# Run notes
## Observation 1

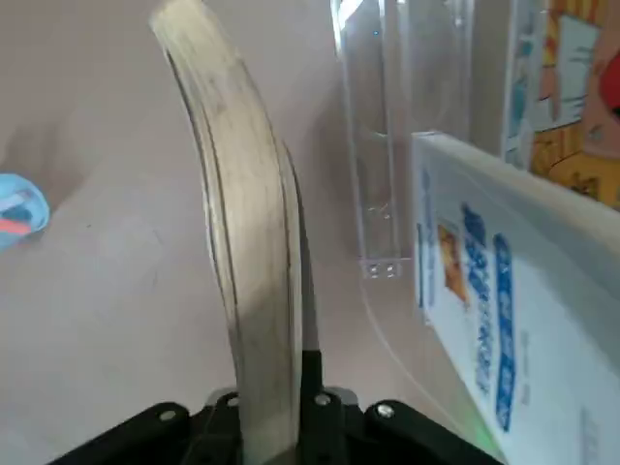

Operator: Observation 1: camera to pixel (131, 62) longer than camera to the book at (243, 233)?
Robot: Yes
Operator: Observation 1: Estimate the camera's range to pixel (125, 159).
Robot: About 443 millimeters
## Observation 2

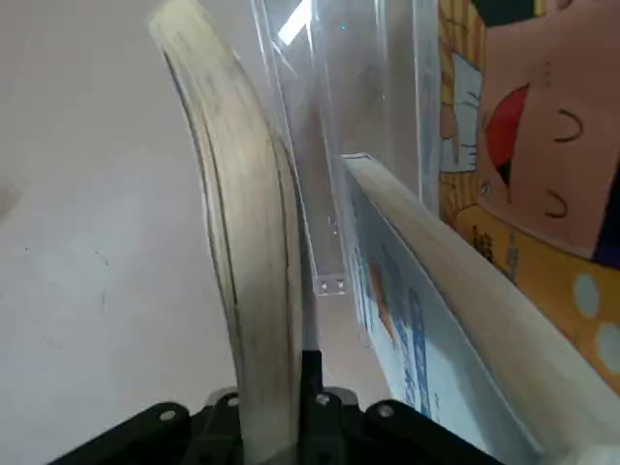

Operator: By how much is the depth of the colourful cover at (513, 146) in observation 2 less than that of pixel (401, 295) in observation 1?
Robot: 365 millimeters
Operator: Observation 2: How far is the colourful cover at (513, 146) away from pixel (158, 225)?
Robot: About 399 millimeters
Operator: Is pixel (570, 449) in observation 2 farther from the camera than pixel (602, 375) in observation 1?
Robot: No
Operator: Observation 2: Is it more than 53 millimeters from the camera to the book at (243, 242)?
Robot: Yes
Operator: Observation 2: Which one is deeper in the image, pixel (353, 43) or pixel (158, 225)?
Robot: Pixel (158, 225)
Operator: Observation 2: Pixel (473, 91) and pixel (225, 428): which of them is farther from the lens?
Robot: Pixel (473, 91)
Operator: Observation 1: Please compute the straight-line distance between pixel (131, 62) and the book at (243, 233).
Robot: About 388 millimeters
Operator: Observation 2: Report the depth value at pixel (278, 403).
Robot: About 100 millimeters
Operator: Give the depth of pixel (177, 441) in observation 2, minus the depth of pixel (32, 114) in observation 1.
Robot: -347 millimeters
